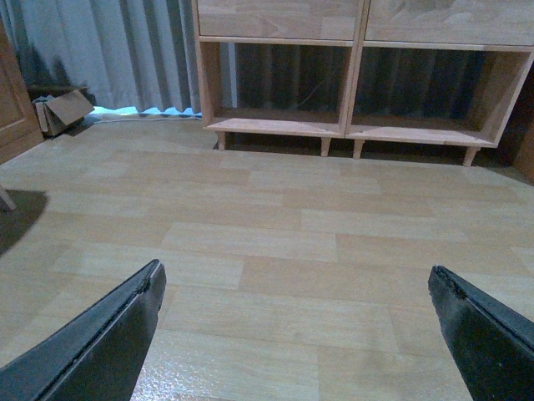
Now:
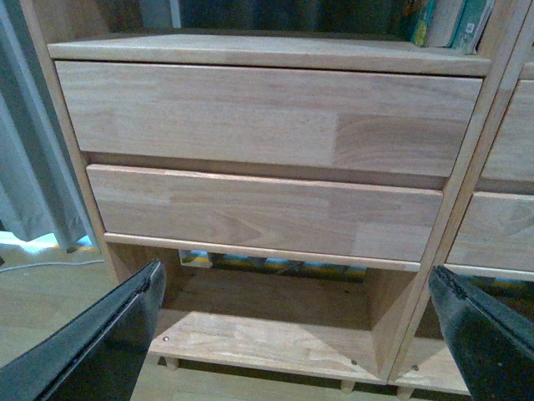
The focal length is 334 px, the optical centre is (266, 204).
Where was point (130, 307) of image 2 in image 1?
on the gripper
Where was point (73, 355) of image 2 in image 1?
on the gripper
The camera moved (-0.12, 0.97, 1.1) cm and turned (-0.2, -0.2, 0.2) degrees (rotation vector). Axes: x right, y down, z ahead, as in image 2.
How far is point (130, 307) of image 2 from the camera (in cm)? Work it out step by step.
In image 1: it moves with the camera, so can't triangulate
Depth ≈ 7.9 cm
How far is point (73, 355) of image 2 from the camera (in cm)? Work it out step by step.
In image 1: it moves with the camera, so can't triangulate
Depth ≈ 6.3 cm
